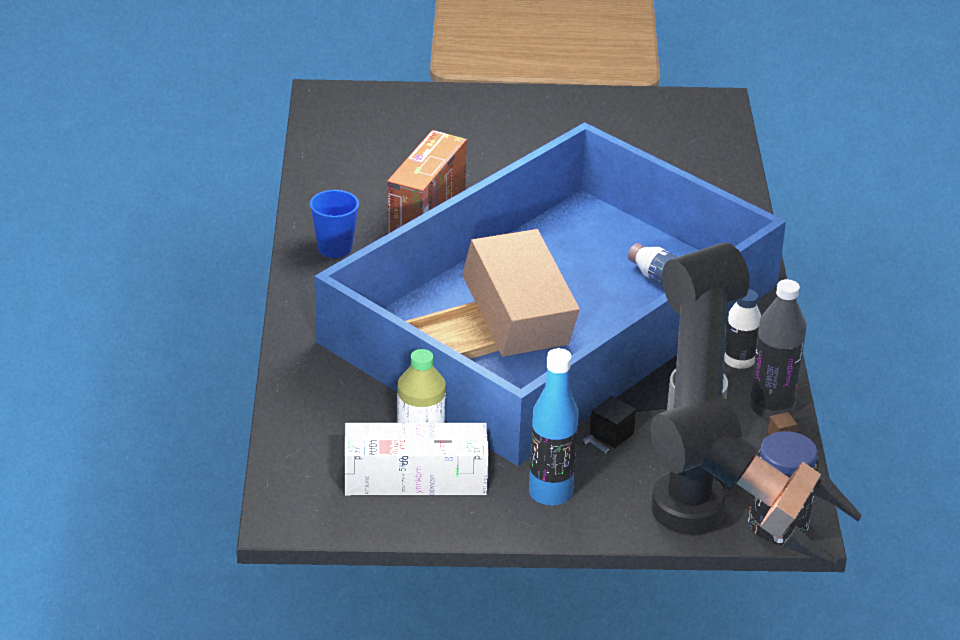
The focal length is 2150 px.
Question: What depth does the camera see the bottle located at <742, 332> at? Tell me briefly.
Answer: About 10.2 feet from the camera.

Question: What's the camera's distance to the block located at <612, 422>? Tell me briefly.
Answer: Maybe 9.7 feet.

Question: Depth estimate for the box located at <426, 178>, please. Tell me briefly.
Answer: Its depth is about 11.0 feet.

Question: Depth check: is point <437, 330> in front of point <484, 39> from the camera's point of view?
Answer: yes

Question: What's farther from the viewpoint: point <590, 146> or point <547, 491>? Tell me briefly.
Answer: Point <590, 146> is the farther one.

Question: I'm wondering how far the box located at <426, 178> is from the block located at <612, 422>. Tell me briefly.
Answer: approx 1.9 feet

